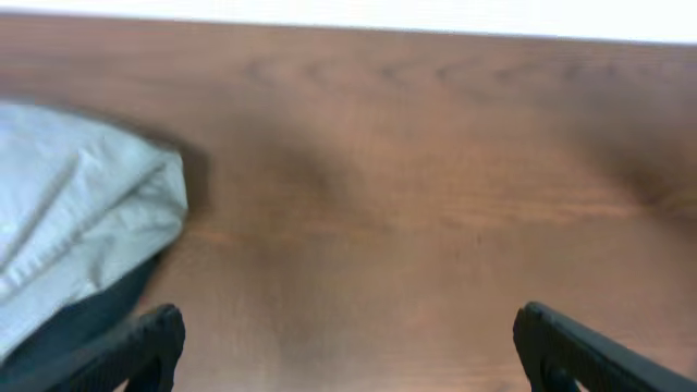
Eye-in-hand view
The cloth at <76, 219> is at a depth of 25.6 centimeters.
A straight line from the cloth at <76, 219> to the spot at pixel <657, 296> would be 63.6 centimeters long.
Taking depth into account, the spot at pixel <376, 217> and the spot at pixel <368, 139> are 11.3 centimeters apart.
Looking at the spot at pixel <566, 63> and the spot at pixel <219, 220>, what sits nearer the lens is the spot at pixel <219, 220>.
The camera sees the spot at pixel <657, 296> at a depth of 45.1 centimeters.
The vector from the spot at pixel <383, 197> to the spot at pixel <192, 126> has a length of 26.1 centimeters.
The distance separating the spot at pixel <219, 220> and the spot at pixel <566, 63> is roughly 62.4 centimeters.
